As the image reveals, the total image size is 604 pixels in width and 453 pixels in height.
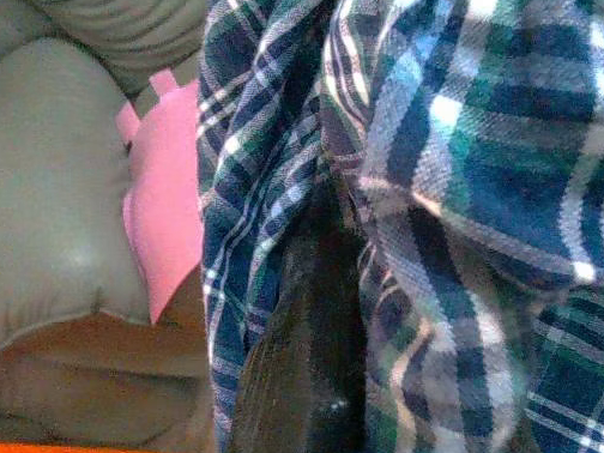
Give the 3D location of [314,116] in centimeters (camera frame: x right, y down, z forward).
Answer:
(0.2, -2.0, 9.1)

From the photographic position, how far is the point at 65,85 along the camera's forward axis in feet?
2.649

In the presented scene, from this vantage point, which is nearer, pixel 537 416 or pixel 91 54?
pixel 537 416

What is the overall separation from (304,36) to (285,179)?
0.084ft

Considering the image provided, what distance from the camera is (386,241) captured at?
0.184 ft

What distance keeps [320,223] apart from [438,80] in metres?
0.040

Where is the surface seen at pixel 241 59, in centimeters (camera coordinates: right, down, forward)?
(-1.1, -3.2, 9.3)

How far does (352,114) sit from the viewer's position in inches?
2.77

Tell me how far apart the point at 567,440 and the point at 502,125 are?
0.063 m

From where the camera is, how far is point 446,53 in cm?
5.6

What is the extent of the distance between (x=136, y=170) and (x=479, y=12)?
2.414ft

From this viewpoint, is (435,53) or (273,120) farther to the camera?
(273,120)

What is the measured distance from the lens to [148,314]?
60.4 centimetres

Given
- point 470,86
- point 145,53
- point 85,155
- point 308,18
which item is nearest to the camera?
point 470,86

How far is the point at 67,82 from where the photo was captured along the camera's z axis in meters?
0.817

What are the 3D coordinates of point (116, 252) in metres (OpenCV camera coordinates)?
(-0.226, 0.031, 0.608)

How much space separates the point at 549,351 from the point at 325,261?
1.83 inches

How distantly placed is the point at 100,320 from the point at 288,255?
0.558 m

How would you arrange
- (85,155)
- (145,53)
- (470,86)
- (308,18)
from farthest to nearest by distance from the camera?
(145,53)
(85,155)
(308,18)
(470,86)

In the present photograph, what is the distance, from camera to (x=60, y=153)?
69.6cm

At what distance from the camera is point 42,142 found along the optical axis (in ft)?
2.317

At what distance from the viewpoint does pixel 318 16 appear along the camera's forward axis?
0.082 m

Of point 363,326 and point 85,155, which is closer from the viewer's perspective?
point 363,326
